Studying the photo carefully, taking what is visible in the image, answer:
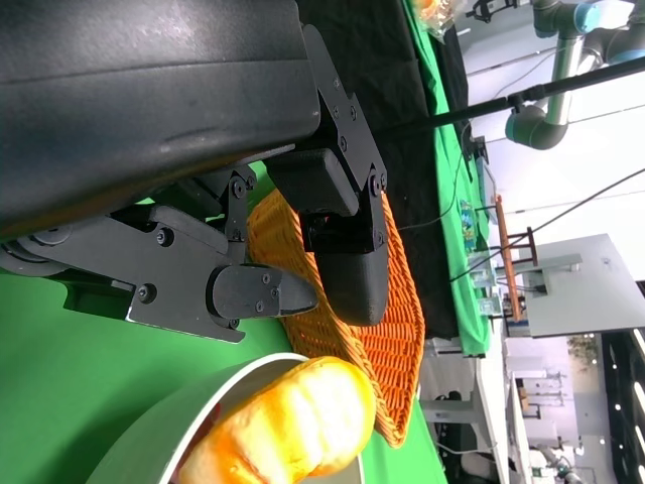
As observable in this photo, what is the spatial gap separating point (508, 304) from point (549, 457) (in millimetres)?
1684

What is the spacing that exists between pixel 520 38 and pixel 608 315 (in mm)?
1100

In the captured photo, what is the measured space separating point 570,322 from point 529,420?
580.4 cm

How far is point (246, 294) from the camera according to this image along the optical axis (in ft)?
0.353

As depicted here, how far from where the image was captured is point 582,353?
18.649ft

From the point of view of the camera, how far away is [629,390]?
5.171 metres

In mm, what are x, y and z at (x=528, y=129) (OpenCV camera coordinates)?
(695, -396, 1365)

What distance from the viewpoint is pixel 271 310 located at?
0.389 feet

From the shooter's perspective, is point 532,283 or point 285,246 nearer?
point 285,246

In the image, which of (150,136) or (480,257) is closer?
(150,136)

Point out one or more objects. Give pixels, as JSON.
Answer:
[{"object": "striped roll", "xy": [282, 435]}]

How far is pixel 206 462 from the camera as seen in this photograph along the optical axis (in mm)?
180

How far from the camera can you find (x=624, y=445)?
16.405ft

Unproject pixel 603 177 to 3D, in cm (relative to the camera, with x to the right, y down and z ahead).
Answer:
(126.9, -30.1, 180.5)

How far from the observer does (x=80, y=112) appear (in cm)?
5.2

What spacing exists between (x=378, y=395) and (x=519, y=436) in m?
2.598

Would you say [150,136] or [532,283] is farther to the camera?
[532,283]

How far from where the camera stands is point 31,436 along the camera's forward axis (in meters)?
0.186
